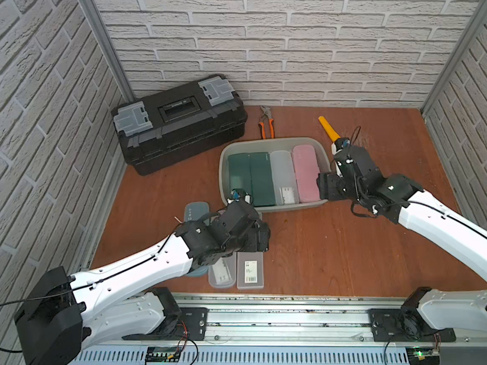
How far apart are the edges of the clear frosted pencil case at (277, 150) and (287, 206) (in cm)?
20.2
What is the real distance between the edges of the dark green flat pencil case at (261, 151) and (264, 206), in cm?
19.8
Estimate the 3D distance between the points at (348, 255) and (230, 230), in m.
0.433
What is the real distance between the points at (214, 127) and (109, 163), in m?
0.422
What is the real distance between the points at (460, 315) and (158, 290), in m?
0.599
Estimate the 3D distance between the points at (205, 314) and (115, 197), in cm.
47.3
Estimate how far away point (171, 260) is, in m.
0.519
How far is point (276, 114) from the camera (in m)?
1.217
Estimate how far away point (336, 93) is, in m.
1.221
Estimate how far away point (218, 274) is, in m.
0.823
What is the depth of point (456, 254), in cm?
48.7
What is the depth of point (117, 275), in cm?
46.6
